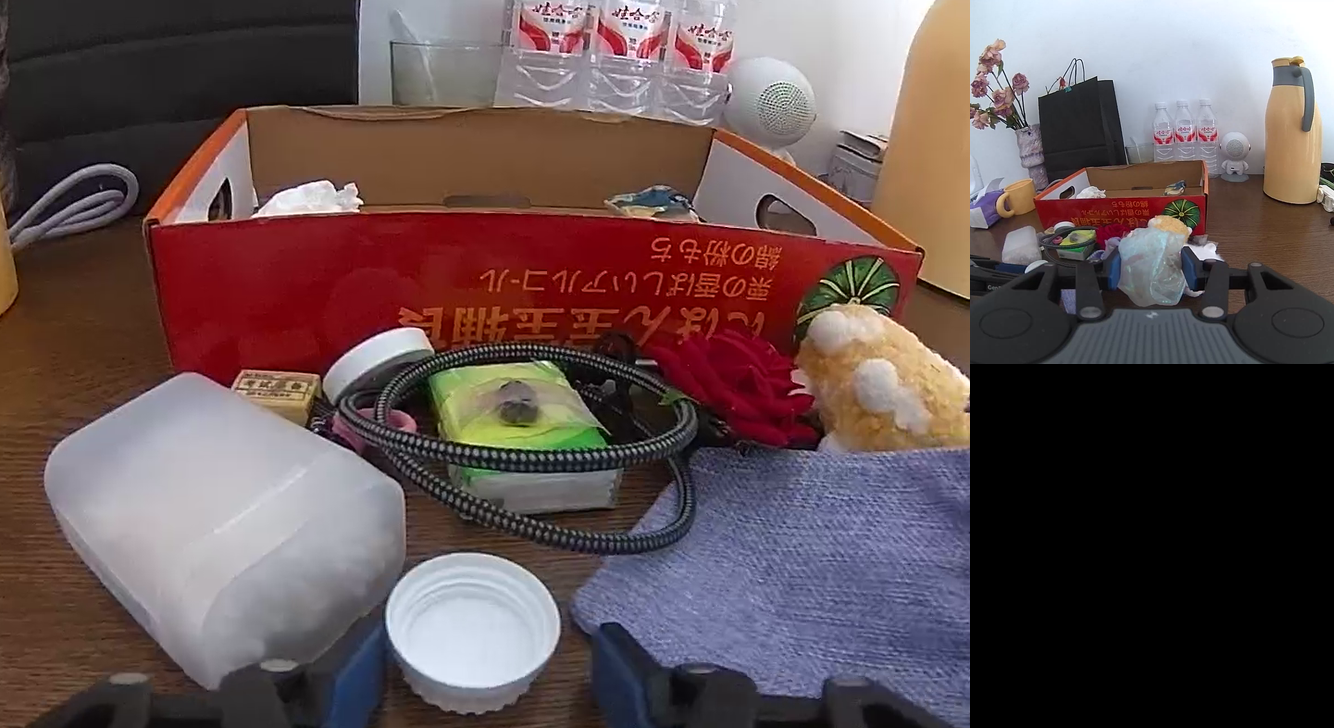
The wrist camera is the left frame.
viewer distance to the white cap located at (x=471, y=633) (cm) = 15.3
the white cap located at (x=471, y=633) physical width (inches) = 1.5
